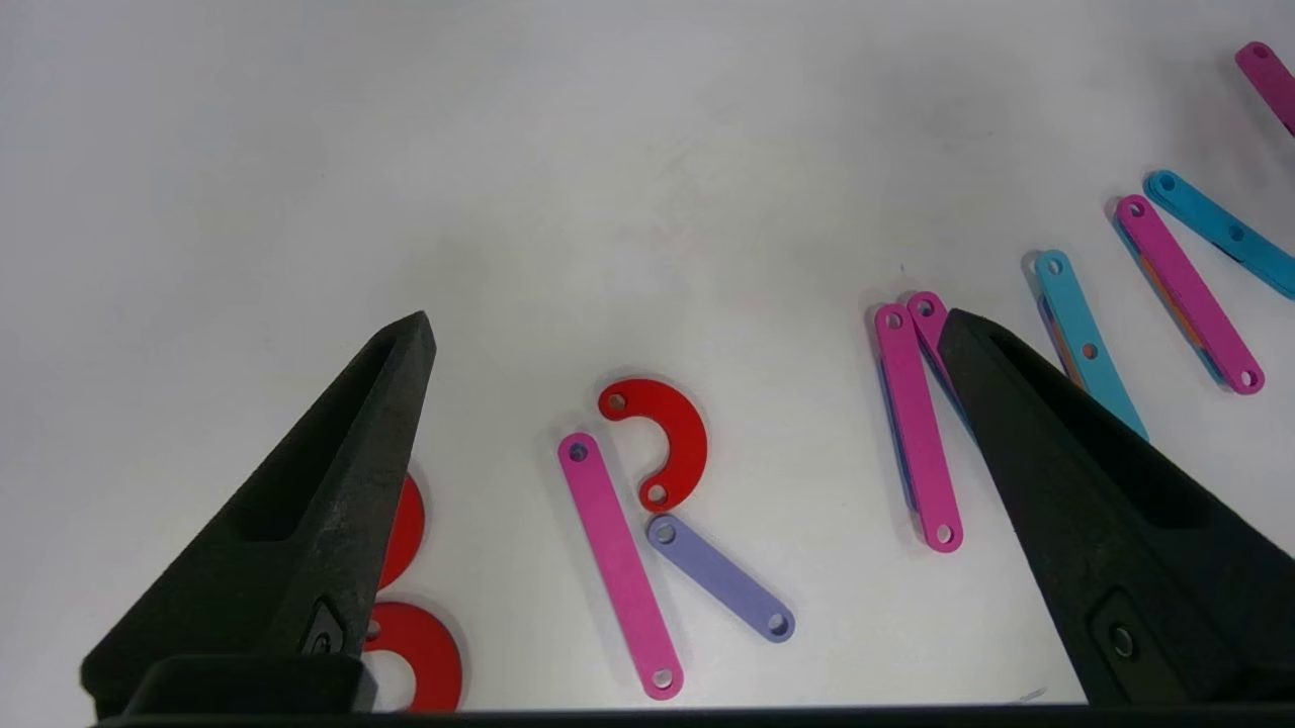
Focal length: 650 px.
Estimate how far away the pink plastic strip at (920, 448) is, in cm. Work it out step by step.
True span ~ 13.0 cm
Endpoints: (887, 306), (945, 551)
Span in pixels = sqrt((945 - 887)**2 + (551 - 306)**2) = 252 px
Distance = focal length * true span / span in pixels = 650 * 13.0 / 252 = 33.5 cm
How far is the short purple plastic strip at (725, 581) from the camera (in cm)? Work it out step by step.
True span ~ 9.0 cm
Endpoints: (650, 520), (790, 634)
Span in pixels = sqrt((790 - 650)**2 + (634 - 520)**2) = 181 px
Distance = focal length * true span / span in pixels = 650 * 9.0 / 181 = 32.3 cm
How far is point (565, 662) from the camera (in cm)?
31.1
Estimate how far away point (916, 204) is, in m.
0.370
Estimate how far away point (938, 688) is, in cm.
32.6
